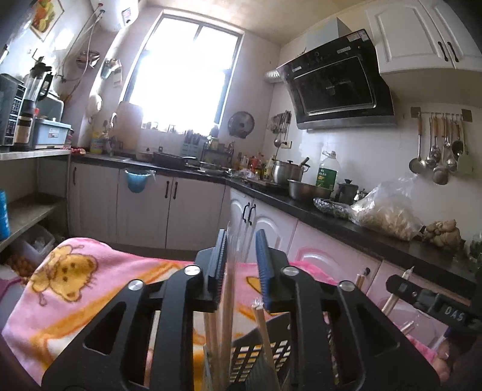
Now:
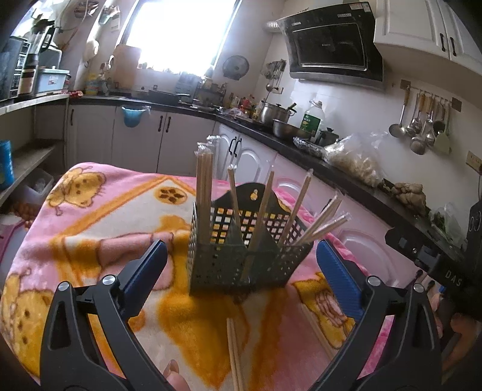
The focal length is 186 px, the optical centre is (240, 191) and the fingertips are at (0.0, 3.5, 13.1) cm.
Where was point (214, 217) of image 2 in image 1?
[234, 357]
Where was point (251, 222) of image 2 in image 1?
[286, 349]
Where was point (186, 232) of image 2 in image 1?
[198, 349]
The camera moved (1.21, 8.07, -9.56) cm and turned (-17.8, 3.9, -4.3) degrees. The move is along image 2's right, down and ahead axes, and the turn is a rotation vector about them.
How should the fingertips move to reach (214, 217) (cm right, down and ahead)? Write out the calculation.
In image 1: (234, 357)
Lens distortion: too large to triangulate
Depth by eye ≈ 27.5 cm
Right of the camera ≈ -4.0 cm
Down from the camera ≈ 3.9 cm
From the fingertips = (right, down, depth) − fingertips = (-4.0, 3.9, 27.5) − (0.0, 3.5, 13.1) = (-4.0, 0.4, 14.4) cm
Between the fingers? no
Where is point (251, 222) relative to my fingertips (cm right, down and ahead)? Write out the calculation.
In image 1: (286, 349)
Lens distortion: too large to triangulate
Depth by eye ≈ 30.1 cm
Right of the camera = (x − centre x) × depth ÷ focal length = (251 − 240) × 30.1 ÷ 186 = 1.8 cm
Down from the camera = (y − centre y) × depth ÷ focal length = (222 − 191) × 30.1 ÷ 186 = 5.0 cm
From the fingertips = (right, down, depth) − fingertips = (1.8, 5.0, 30.1) − (0.0, 3.5, 13.1) = (1.8, 1.5, 17.0) cm
Between the fingers? no
